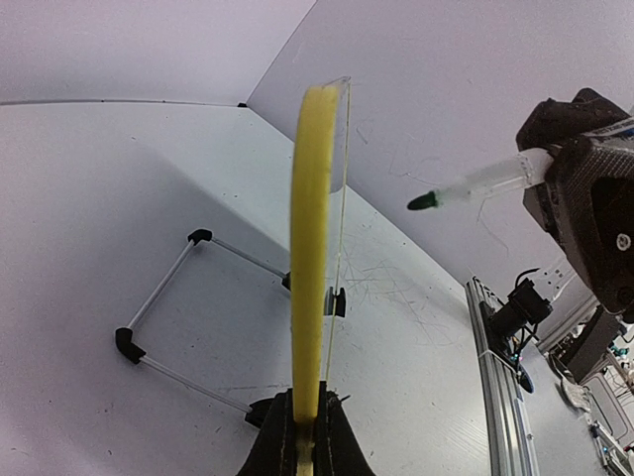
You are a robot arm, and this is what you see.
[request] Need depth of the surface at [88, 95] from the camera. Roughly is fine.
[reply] It's about 41 cm away.
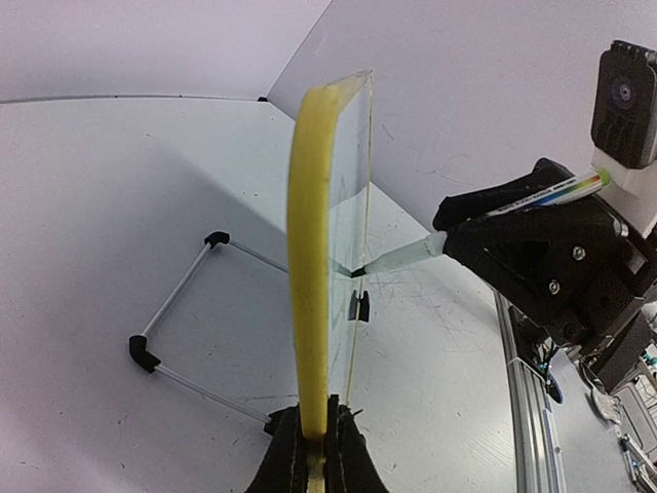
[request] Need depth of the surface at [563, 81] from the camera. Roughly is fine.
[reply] It's about 59 cm away.
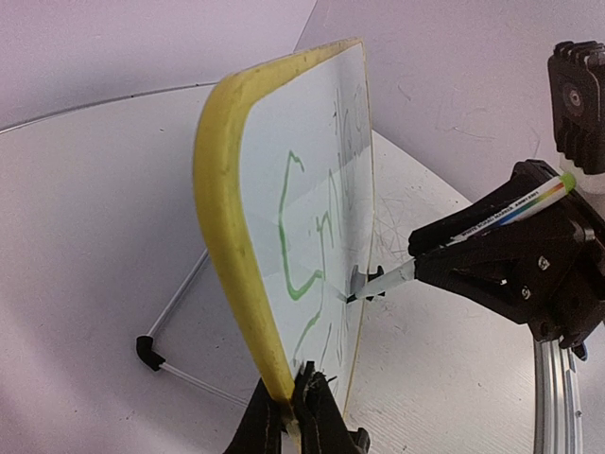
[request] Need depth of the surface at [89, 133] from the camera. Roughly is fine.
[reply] It's about 33 cm away.
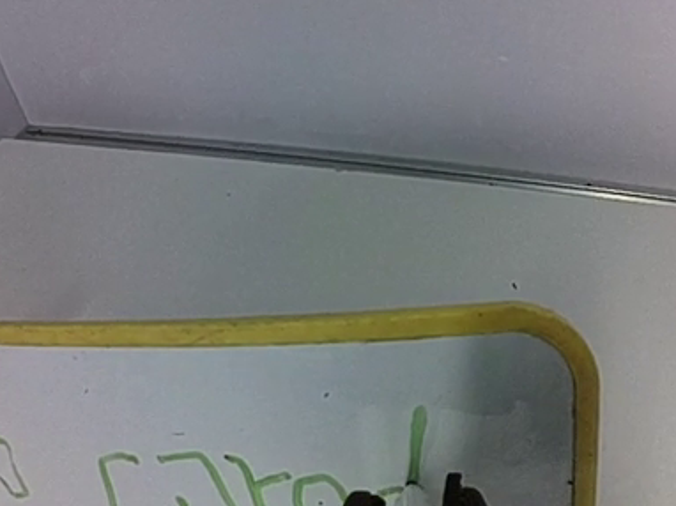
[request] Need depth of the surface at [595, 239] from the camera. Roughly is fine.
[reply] It's about 40 cm away.
